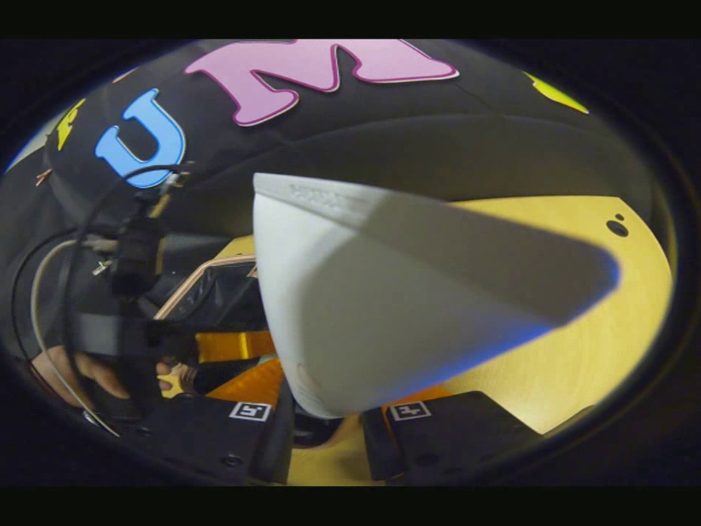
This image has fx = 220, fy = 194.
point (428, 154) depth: 30.4 cm
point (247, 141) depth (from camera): 32.4 cm
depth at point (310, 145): 32.6 cm
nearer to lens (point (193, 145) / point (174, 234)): point (193, 145)
